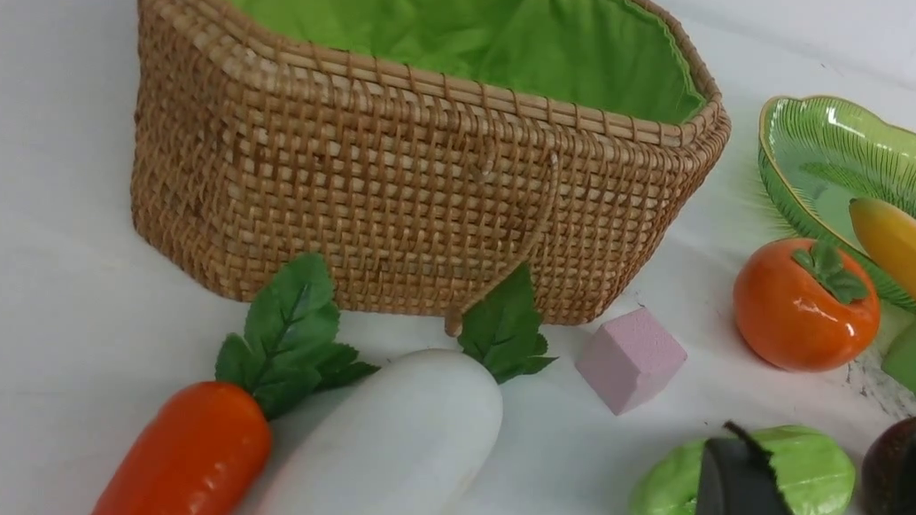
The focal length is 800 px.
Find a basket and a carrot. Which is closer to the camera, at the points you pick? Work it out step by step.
Basket: pixel (438, 177), depth ≈ 33.2 cm
Carrot: pixel (190, 467), depth ≈ 26.1 cm
Depths: 26.1 < 33.2
Closer: carrot
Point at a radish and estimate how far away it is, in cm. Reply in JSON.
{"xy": [372, 480], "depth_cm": 27.2}
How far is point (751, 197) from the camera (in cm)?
59.9
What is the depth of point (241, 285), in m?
0.352
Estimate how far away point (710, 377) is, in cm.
44.4
